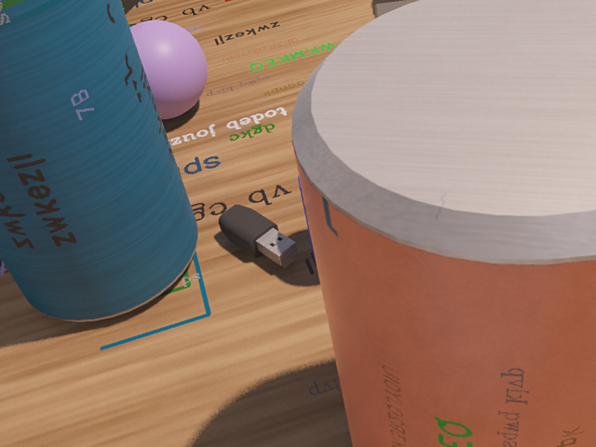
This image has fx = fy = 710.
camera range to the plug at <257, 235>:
245 millimeters
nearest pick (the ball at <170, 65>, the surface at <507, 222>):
the surface at <507, 222>
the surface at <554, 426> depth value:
119 millimeters
